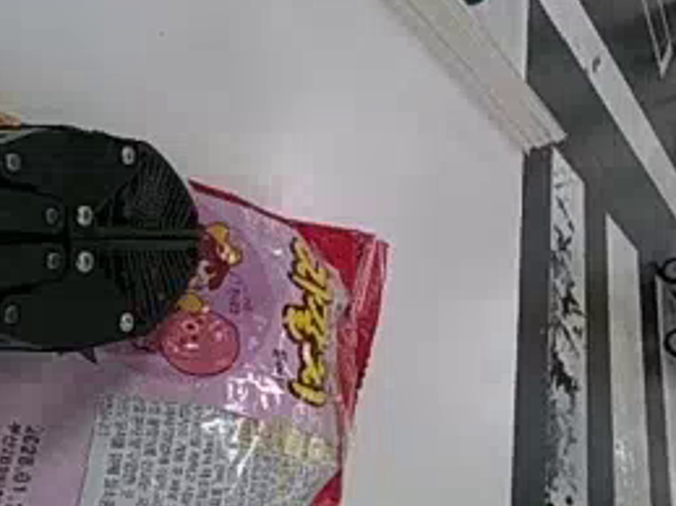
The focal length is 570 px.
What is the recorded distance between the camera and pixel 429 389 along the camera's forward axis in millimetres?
393

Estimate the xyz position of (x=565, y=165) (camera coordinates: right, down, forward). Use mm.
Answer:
(1147, -442, 2777)

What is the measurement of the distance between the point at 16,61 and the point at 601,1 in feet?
14.939

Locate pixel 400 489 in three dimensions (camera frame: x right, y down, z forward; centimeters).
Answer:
(4.0, 14.7, 35.5)

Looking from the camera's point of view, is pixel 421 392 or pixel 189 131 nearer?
pixel 189 131

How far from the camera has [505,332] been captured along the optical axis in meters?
0.485

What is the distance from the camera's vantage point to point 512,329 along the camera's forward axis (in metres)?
0.497

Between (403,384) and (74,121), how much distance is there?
246 millimetres

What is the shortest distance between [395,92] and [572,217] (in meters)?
2.576

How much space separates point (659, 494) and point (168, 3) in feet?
11.805

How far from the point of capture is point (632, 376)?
300.5 cm

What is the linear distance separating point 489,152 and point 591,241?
2.632 meters

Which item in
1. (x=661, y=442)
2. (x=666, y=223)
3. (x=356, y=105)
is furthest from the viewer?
(x=666, y=223)

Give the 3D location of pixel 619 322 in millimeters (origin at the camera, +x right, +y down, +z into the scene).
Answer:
(1543, 379, 3011)

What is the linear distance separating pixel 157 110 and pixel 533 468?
6.923 ft

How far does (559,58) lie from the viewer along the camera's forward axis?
301.2cm

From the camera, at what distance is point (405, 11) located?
44.3 centimetres

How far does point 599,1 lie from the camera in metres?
3.866

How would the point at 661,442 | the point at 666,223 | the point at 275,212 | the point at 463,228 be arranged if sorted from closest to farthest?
1. the point at 275,212
2. the point at 463,228
3. the point at 661,442
4. the point at 666,223

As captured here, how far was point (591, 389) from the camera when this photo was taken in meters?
2.538

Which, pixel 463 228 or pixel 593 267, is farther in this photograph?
pixel 593 267

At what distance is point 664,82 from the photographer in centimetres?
512.5

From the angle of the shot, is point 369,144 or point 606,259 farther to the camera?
point 606,259
